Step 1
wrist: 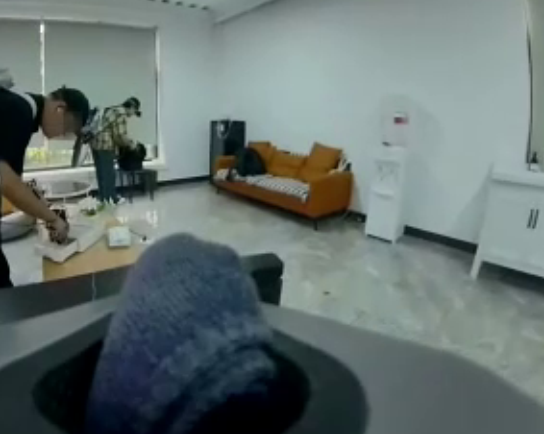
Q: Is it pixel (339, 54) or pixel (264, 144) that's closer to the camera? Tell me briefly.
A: That would be pixel (339, 54).
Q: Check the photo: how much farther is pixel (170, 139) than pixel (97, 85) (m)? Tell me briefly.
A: Estimated 0.91 m.
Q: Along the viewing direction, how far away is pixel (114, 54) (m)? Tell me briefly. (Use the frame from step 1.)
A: I'd estimate 3.09 m.
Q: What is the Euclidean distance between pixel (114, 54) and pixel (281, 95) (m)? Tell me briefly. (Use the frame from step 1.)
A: Looks like 2.36 m.
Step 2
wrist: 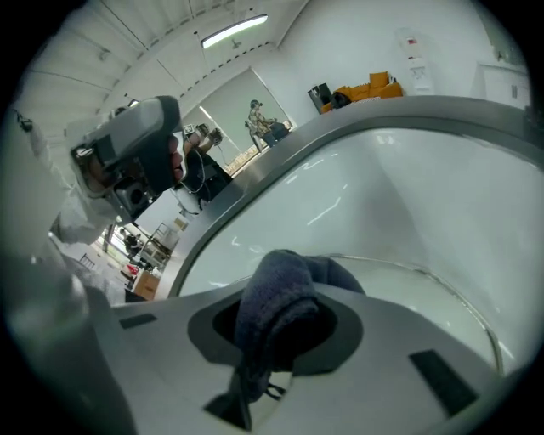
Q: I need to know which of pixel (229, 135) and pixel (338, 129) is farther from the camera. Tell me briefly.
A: Pixel (229, 135).
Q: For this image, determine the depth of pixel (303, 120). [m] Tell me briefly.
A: Pixel (303, 120) sits about 3.06 m away.
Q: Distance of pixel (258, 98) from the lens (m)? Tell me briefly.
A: About 2.60 m.
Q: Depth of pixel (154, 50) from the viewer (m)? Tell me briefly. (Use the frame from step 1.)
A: I'd estimate 3.44 m.
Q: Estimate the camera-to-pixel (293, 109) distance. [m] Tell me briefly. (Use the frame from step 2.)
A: Depth: 2.86 m.
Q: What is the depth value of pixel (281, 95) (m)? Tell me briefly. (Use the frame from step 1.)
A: 3.51 m.
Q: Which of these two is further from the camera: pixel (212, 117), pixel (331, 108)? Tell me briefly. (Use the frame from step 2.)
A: Farther: pixel (212, 117)
